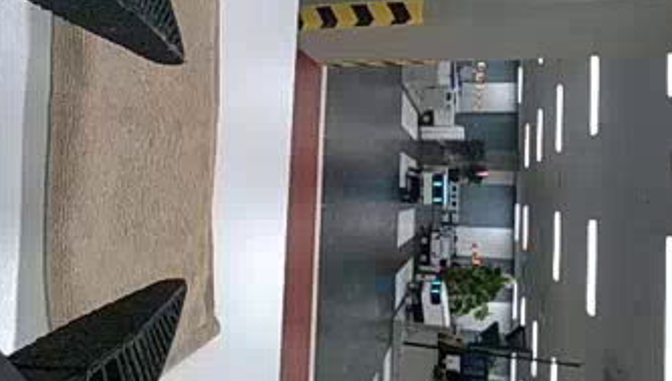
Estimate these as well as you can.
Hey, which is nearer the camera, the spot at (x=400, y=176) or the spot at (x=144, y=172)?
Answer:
spot at (x=144, y=172)
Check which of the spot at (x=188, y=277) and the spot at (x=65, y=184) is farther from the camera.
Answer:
spot at (x=188, y=277)
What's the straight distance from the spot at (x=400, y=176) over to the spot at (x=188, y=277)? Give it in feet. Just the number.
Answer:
21.4
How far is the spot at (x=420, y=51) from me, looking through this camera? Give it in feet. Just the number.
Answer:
8.5
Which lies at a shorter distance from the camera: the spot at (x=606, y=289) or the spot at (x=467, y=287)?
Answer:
spot at (x=606, y=289)
